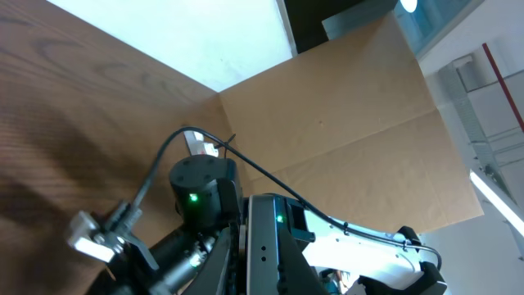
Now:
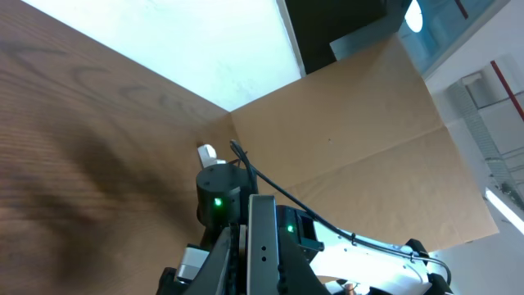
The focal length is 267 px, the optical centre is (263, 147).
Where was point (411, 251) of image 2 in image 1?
[404, 240]
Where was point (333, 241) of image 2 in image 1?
[325, 231]
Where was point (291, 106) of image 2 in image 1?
[281, 87]
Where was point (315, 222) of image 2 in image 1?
[306, 211]
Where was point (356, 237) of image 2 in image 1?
[348, 226]
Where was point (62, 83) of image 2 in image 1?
[24, 58]
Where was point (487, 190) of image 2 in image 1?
[471, 172]
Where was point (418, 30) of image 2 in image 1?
[412, 10]
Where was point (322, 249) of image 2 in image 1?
[313, 240]
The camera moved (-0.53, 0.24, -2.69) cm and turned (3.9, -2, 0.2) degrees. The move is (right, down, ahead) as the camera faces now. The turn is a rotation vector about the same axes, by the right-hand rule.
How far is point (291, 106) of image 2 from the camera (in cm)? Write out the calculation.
In image 1: (281, 87)
Lens distortion: small
With the camera's turn undone = (281, 87) rotated by (-3.9, 2, -0.2) degrees = (290, 106)
Shift in x = 290 - 291 = -1 px, too small to triangulate
Depth ≈ 113.0 cm
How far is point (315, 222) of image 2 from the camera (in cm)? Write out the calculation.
In image 1: (306, 211)
Lens distortion: small
With the camera's turn undone = (306, 211) rotated by (-3.9, 2, -0.2) degrees = (317, 231)
Shift in y = 231 - 222 = 9 px, too small to triangulate
Depth ≈ 37.2 cm
